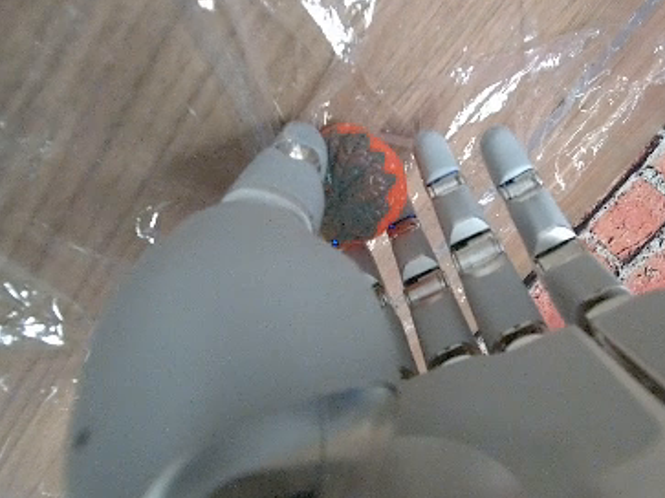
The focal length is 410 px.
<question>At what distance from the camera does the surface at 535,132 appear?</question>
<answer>25.9 centimeters.</answer>
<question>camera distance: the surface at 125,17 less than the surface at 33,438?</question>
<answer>Yes.</answer>
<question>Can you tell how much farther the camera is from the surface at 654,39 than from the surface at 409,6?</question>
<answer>12.8 centimeters.</answer>
